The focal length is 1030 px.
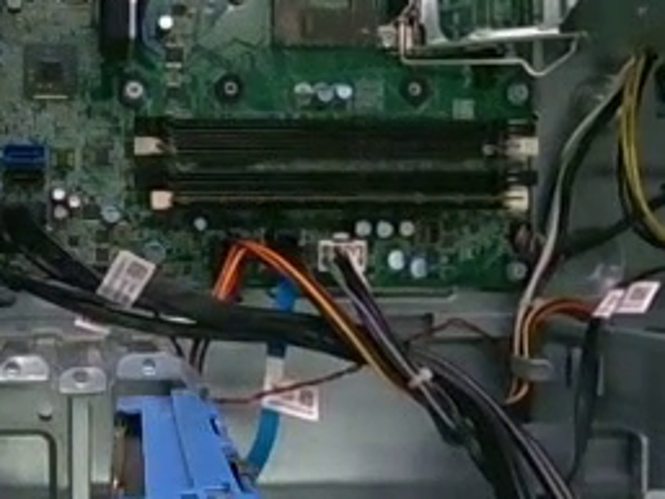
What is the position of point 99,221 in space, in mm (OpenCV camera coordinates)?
(-92, -11, 398)

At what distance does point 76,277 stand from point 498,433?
0.503ft

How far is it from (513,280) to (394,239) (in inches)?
2.13

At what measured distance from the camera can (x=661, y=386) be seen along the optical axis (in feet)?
1.161

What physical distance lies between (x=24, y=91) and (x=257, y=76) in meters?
0.093

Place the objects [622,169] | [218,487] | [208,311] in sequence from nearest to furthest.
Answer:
[218,487]
[208,311]
[622,169]

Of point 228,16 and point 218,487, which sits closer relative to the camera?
point 218,487

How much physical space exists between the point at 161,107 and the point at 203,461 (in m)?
0.252

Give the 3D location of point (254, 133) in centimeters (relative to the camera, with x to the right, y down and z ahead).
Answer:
(-3.1, -4.6, 41.0)

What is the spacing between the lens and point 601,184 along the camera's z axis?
1.504ft

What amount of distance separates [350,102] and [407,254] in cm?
6.6

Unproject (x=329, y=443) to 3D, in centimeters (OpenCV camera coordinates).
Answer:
(-0.2, 8.3, 44.5)

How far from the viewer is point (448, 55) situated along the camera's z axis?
0.436 meters

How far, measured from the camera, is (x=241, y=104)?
1.358 feet

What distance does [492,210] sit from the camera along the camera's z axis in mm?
438

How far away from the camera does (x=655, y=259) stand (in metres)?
0.456

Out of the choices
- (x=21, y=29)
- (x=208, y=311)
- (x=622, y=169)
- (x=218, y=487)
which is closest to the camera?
(x=218, y=487)

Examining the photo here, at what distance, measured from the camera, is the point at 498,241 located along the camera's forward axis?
0.442 metres

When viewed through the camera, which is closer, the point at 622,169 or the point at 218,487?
the point at 218,487

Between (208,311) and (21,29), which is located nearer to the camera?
(208,311)

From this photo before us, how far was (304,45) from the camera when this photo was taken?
41.9cm

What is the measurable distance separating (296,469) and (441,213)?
12.3 centimetres

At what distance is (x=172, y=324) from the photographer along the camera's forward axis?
1.141 feet
